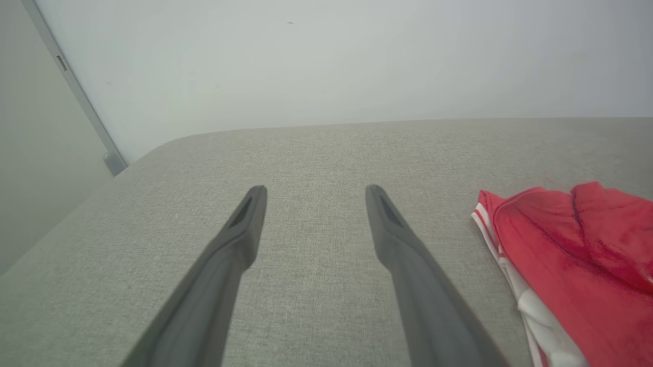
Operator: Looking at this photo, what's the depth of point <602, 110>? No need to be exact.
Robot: 0.58 m
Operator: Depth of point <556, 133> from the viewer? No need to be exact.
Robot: 0.35 m
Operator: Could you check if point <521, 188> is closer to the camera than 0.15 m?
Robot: No
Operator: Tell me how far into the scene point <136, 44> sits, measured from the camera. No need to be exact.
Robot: 0.59 m
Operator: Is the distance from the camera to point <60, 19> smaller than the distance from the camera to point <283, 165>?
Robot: No
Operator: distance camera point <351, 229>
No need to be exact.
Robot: 0.23 m
